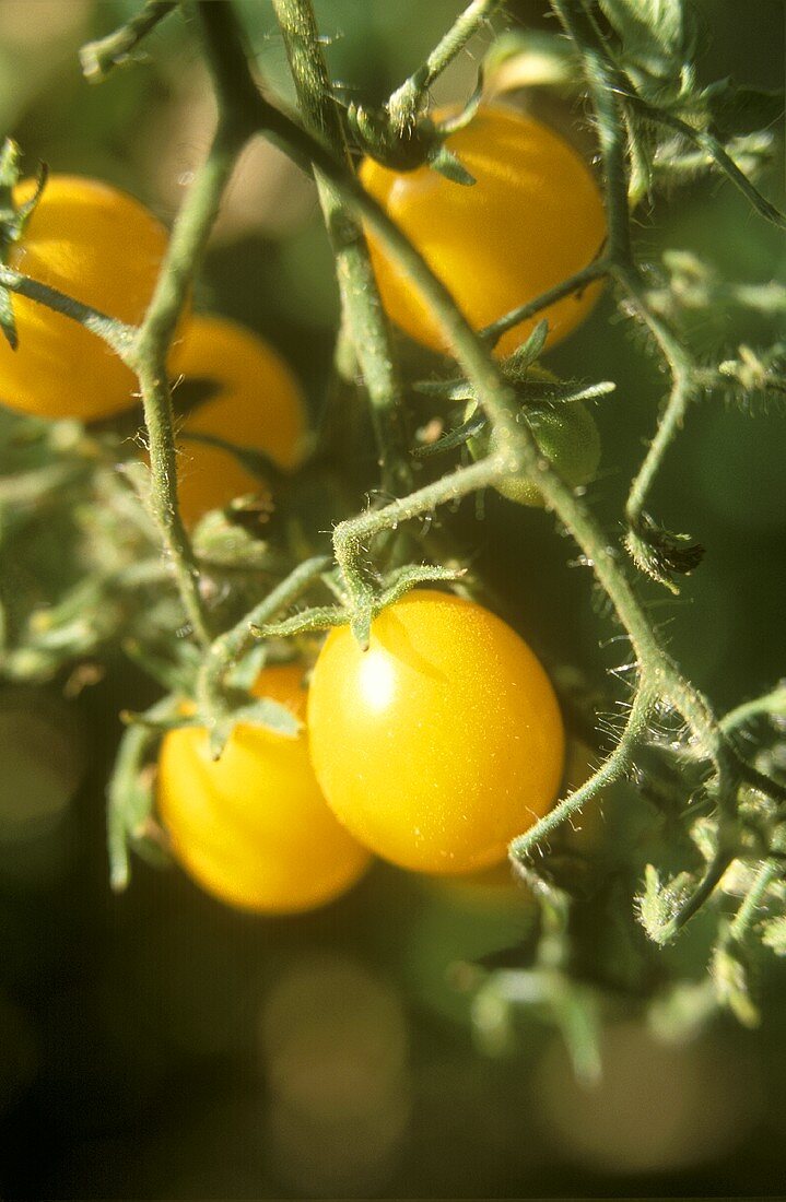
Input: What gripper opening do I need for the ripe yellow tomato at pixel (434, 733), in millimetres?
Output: Roughly 25 mm.
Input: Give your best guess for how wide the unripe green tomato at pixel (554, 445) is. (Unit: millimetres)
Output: Roughly 13 mm.
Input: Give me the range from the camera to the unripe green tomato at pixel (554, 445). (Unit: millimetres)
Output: Roughly 161 mm.
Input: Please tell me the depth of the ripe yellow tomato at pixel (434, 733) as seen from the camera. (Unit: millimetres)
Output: Roughly 165 mm.
